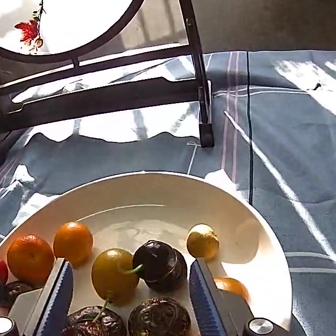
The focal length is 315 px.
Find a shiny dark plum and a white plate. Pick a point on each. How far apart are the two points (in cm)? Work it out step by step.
Shiny dark plum: pixel (156, 261), depth ≈ 22.3 cm
White plate: pixel (131, 179), depth ≈ 30.8 cm
Gap across the image ≈ 6.4 cm
Depth gap = 30.8 − 22.3 = 8.5 cm
Straight-line distance = √(gap across the image² + depth gap²) = √(6.4² + 8.5²) = 10.6 cm
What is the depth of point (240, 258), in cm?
23.0
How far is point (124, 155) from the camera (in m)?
0.415
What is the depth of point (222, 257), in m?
0.240
